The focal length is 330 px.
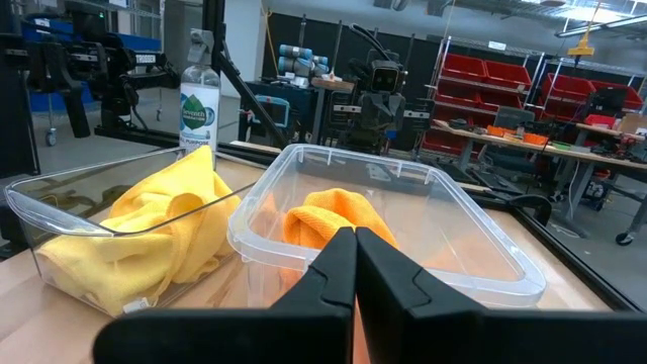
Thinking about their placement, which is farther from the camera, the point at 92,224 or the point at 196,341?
the point at 92,224

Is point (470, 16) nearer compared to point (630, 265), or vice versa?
point (630, 265)

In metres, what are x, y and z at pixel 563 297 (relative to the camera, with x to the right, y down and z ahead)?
(0.323, 0.157, 0.441)

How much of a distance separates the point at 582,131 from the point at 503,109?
1.002 metres

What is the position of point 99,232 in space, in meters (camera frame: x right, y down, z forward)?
(-0.173, 0.037, 0.247)

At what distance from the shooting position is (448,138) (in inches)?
135.98

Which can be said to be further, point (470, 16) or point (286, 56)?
point (470, 16)

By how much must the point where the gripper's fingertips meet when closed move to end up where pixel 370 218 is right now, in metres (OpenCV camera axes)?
(0.037, 0.020, 0.244)

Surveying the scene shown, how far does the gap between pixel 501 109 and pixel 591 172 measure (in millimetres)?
1013

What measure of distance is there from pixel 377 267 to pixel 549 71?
15.077ft

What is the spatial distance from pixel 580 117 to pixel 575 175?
77.7 cm

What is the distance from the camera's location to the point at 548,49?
3.926 meters

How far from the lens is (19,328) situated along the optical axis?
27.0cm

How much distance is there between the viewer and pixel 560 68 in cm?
371.2

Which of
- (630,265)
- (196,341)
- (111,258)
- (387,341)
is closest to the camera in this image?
(196,341)

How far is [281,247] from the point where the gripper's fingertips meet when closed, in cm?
8.0

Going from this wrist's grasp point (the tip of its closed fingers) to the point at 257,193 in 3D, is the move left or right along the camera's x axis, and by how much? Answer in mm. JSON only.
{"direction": "left", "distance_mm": 60}

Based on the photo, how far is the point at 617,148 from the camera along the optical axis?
292.7 centimetres

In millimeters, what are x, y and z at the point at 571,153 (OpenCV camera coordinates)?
(2071, -251, 2737)

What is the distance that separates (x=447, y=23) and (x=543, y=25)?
113.7 centimetres

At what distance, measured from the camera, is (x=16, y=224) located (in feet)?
1.194

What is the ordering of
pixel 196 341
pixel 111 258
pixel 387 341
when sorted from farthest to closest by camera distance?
1. pixel 111 258
2. pixel 387 341
3. pixel 196 341

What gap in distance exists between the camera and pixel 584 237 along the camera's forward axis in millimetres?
2839

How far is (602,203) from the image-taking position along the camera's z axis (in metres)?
3.489

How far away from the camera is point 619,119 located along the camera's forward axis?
327.1cm

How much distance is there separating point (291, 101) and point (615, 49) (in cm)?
390.7

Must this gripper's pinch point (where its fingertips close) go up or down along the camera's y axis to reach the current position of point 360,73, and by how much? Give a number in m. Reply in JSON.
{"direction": "up", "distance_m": 0.218}
